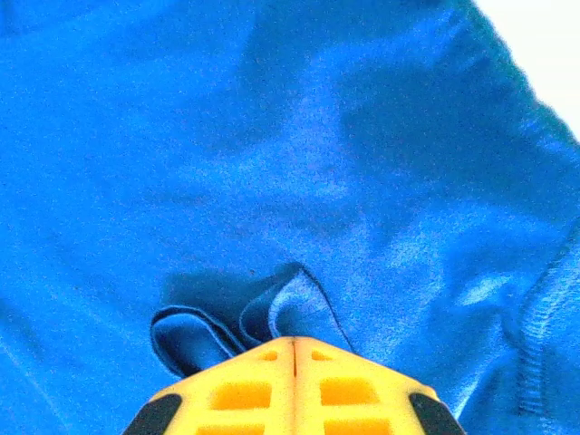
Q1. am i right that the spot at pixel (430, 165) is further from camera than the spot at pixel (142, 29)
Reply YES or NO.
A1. NO

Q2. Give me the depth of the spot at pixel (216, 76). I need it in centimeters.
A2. From the lens, the spot at pixel (216, 76) is about 14.1 cm away.

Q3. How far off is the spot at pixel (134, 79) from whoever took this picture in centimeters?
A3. The picture puts the spot at pixel (134, 79) at a depth of 15.1 cm.

